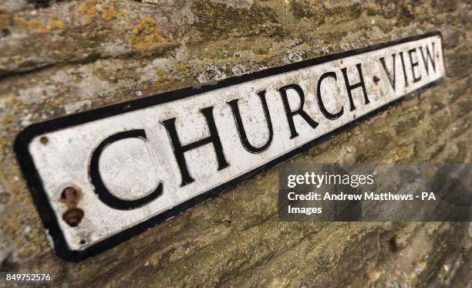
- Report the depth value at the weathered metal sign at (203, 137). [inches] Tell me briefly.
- The estimated depth of the weathered metal sign at (203, 137) from the camera is 22.8in.
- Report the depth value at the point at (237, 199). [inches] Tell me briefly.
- The estimated depth of the point at (237, 199) from the camera is 26.3in.
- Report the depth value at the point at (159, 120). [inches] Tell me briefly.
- The estimated depth of the point at (159, 120) from the camera is 20.9in.
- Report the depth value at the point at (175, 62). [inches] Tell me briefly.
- The estimated depth of the point at (175, 62) from the camera is 22.5in.
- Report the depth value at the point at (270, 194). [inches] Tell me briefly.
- The estimated depth of the point at (270, 194) from the camera is 28.8in.
